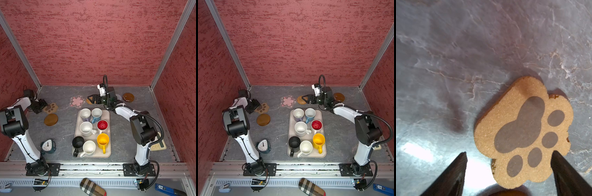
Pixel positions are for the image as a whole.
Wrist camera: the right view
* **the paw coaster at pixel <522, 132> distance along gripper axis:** 0.03 metres
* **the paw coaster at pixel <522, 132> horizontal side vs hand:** right
